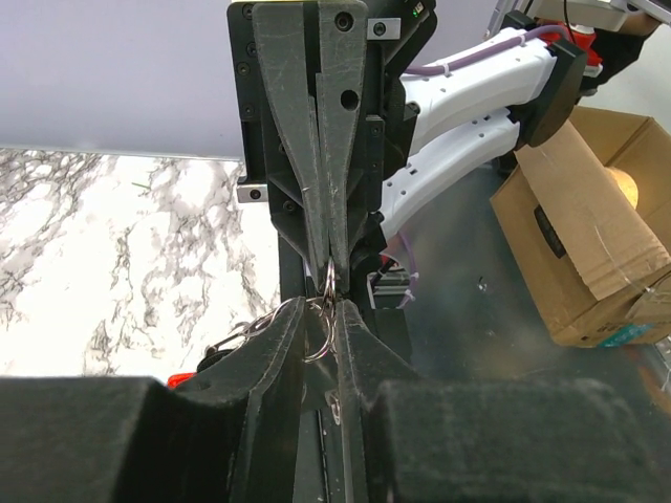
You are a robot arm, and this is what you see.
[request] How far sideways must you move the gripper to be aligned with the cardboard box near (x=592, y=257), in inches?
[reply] Right by 11.9 inches.
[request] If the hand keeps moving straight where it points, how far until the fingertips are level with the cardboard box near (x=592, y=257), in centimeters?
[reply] 22.1 centimeters.
